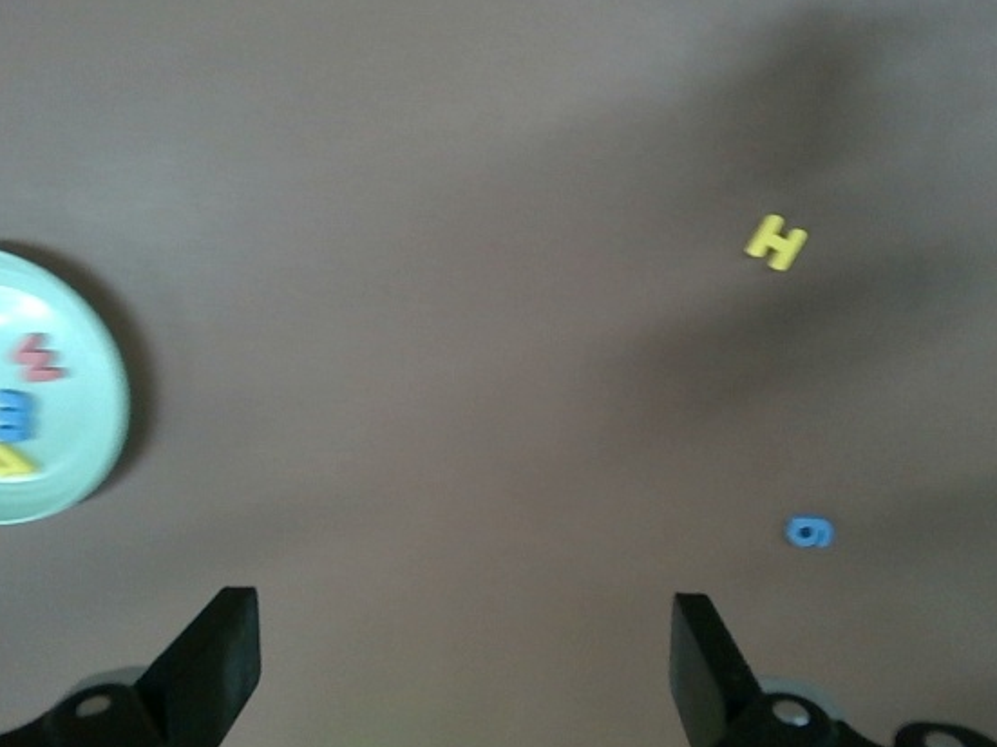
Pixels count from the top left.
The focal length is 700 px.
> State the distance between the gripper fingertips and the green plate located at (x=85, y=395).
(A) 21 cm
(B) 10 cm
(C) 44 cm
C
